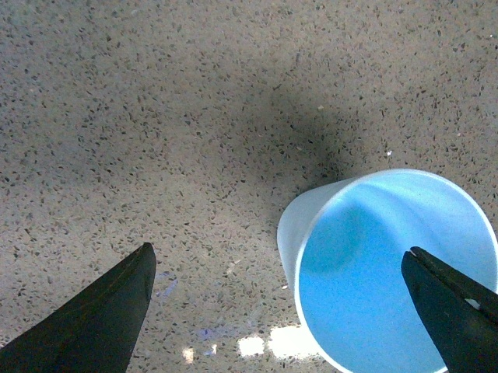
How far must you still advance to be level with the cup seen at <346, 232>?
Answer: That'd be 7.2 cm.
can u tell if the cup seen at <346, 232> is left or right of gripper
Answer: Right, as far as I can tell.
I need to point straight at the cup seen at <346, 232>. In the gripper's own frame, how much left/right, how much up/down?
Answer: It's 5.0 cm to the right and 4.6 cm down in the gripper's frame.
